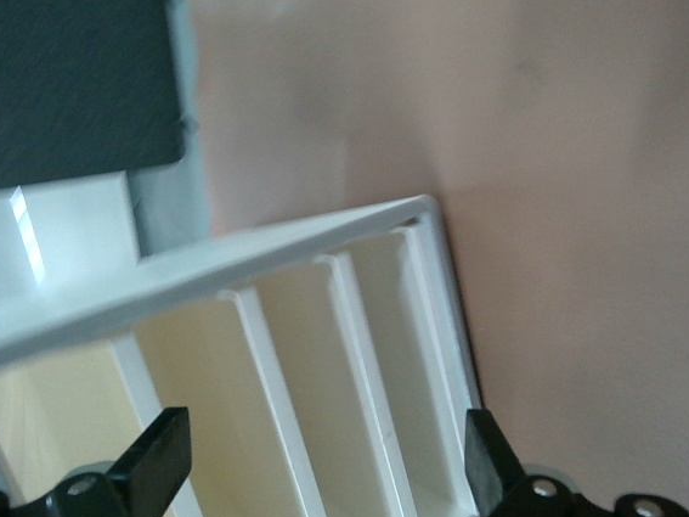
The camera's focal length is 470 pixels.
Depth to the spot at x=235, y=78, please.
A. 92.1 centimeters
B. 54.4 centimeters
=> B.
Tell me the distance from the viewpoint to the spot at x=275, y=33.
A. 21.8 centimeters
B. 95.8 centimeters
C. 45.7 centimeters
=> C.
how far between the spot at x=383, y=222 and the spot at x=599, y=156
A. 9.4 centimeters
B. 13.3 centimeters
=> B.
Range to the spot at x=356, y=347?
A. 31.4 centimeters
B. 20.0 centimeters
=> A.
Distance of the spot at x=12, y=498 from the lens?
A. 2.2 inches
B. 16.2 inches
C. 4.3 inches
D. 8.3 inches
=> D.
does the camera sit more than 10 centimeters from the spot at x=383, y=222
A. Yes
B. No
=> A.
